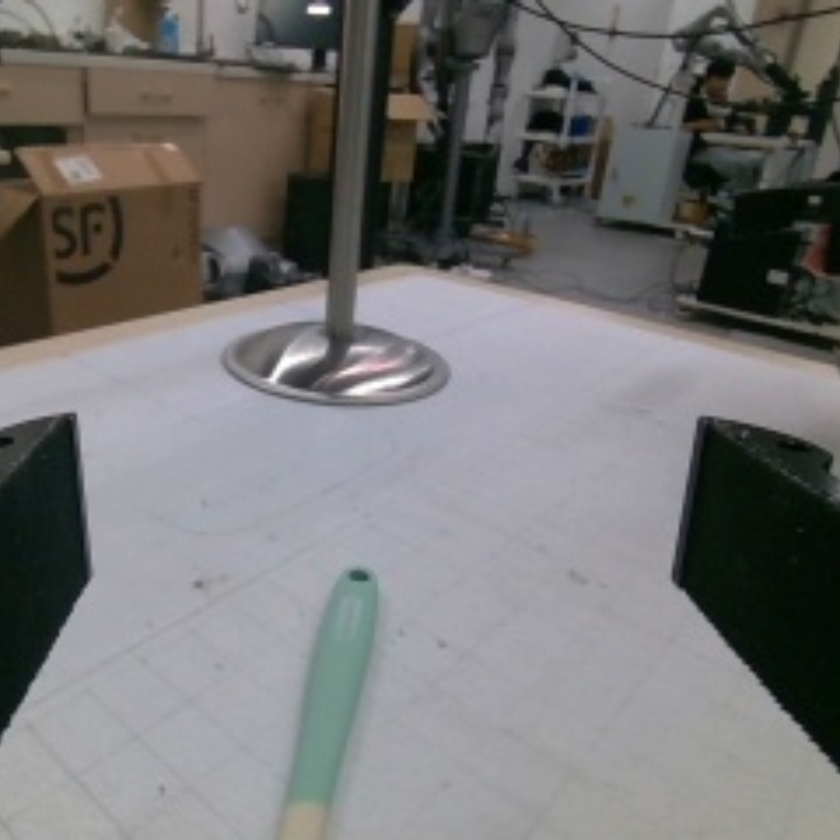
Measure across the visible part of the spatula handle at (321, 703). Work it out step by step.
Physical size ~ 1.7 cm
Edge pixels: (301, 699), (355, 711)
Size in the image = sqrt((355 - 301)**2 + (711 - 699)**2) = 55 px
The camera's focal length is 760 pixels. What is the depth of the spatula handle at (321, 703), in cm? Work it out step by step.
Depth = focal length * physical size / size in the image = 760 * 1.7 / 55 = 23.5 cm
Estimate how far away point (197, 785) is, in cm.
20.1
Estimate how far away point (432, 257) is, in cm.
370.3
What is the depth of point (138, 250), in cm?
203.6
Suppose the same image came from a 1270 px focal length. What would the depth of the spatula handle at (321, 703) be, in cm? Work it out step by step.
Depth = focal length * physical size / size in the image = 1270 * 1.7 / 55 = 39.3 cm
